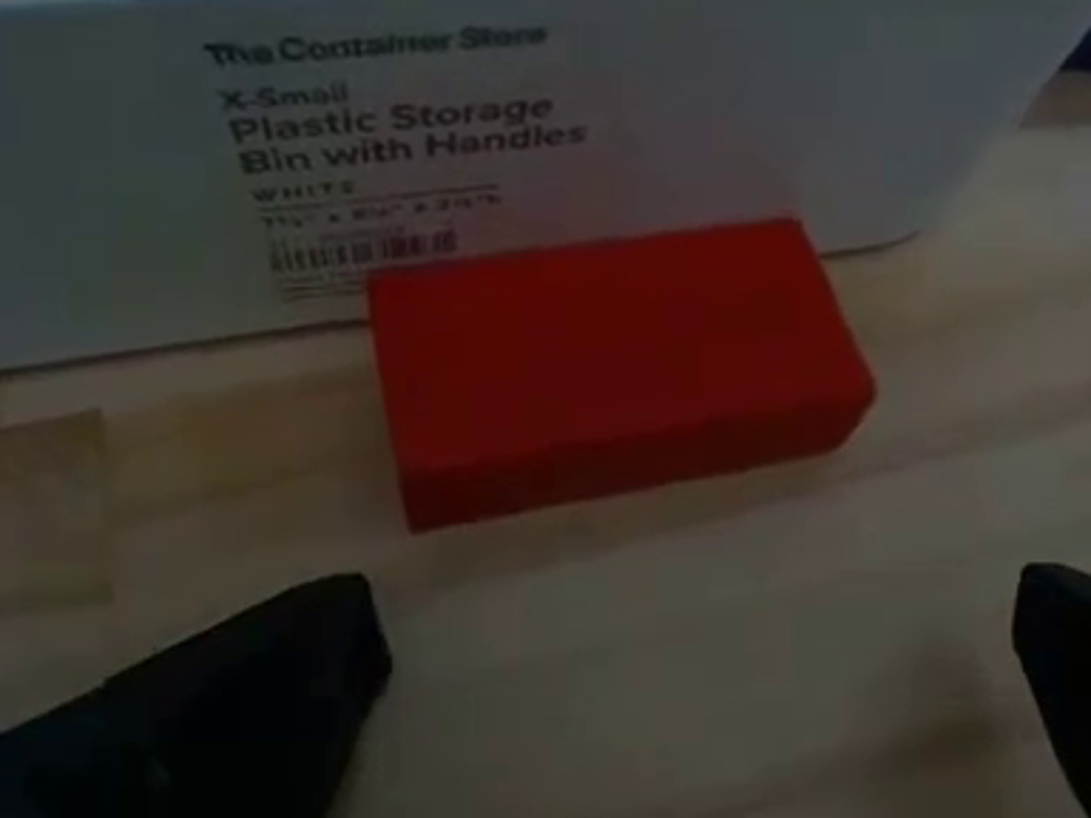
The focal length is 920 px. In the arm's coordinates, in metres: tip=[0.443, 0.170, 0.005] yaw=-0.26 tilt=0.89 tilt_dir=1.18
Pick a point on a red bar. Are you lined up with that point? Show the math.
Red bar: at (612, 364)
Spot straight below the gripper: (692, 618)
Gap right in the picture ≈ -0.013 m
Gap up in the picture ≈ 0.025 m
Picture right, in the arm's axes = (cos(yaw), sin(yaw)) = (cos(-0.26), sin(-0.26)) = (0.966, -0.257)
Picture up, in the arm's axes = (-sin(yaw), cos(yaw)) = (0.257, 0.966)
Move = gap right × picture right + gap up × picture up = -0.013 × (0.966, -0.257) + 0.025 × (0.257, 0.966) = (-0.006, 0.027) m
Target = tip + move = (0.443, 0.170) + (-0.006, 0.027) = (0.437, 0.197) m
Length of the move = √((-0.006)² + 0.027²) = 0.028 m
Lined up (within 0.02 m)? 0.028 ≥ 0.02, so no
